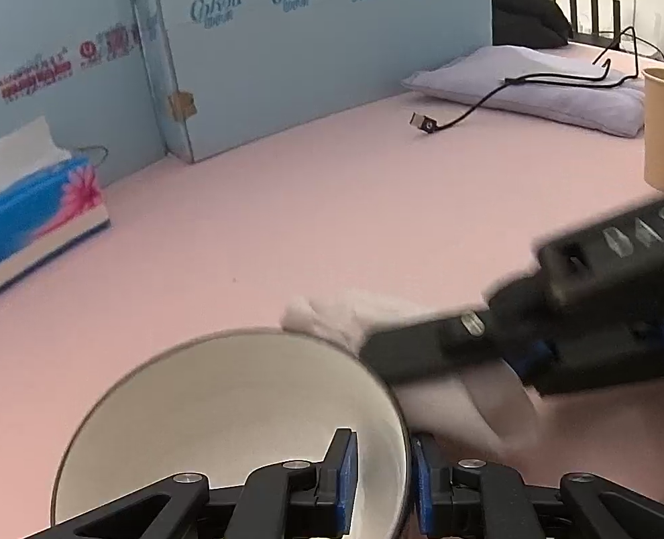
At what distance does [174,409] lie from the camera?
0.554ft

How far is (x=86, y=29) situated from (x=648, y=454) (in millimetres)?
550

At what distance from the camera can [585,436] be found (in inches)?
6.88

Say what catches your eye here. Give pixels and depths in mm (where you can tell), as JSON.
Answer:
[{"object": "cable", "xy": [425, 124]}, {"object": "blue tissue box", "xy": [17, 226], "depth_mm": 342}, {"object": "lilac pillow", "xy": [530, 92], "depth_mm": 492}, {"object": "bowl", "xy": [228, 413], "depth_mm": 171}, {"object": "pink table", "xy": [322, 212], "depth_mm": 362}]

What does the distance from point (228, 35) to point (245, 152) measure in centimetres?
12.4

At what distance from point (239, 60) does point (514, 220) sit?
1.053 ft

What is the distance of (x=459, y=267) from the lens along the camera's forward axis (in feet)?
0.927

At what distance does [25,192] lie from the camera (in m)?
0.349

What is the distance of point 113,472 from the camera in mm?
149

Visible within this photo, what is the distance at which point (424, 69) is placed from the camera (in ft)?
2.030

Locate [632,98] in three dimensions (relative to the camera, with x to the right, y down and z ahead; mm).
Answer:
(310, -192, 443)

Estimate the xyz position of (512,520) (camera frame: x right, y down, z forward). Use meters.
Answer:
(0.029, 0.041, 0.071)

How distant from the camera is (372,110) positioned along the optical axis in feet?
1.844

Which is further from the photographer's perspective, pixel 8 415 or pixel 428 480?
pixel 8 415

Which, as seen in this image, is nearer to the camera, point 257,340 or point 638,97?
point 257,340

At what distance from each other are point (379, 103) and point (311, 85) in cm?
9.2

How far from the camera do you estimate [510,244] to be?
297 mm

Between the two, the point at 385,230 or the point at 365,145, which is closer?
the point at 385,230
